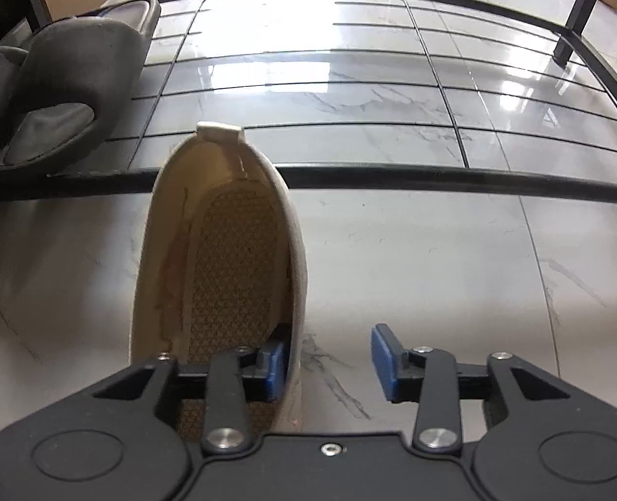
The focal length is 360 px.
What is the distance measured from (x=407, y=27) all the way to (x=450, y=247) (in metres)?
0.32

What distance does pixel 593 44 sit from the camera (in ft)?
1.48

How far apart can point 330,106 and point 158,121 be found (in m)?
0.16

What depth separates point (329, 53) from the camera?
0.34 meters

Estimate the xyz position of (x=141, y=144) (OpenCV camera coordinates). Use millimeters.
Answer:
(-145, -91, 281)

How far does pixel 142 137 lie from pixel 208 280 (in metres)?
0.21

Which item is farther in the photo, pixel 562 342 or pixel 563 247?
pixel 563 247

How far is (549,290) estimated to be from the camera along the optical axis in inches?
8.56

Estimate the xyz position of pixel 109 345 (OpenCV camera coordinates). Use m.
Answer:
(-0.128, 0.060, 0.201)

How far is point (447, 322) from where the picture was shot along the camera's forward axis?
20.9 centimetres

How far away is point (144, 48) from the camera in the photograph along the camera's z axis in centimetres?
27.0

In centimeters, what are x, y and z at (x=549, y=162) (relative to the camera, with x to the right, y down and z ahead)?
(22.4, -8.3, 27.7)

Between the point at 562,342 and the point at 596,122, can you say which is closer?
the point at 562,342

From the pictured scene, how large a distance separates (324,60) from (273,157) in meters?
0.15

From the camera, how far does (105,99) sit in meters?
0.22

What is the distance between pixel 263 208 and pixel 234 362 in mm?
68

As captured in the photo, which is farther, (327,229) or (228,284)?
(327,229)

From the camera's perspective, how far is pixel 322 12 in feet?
1.30

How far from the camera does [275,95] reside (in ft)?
1.01

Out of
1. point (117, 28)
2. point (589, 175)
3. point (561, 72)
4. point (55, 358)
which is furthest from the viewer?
point (561, 72)

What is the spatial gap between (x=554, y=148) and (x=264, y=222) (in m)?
0.31

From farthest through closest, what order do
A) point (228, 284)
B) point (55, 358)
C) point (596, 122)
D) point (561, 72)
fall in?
point (561, 72) → point (596, 122) → point (55, 358) → point (228, 284)

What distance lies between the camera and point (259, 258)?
14.4 cm
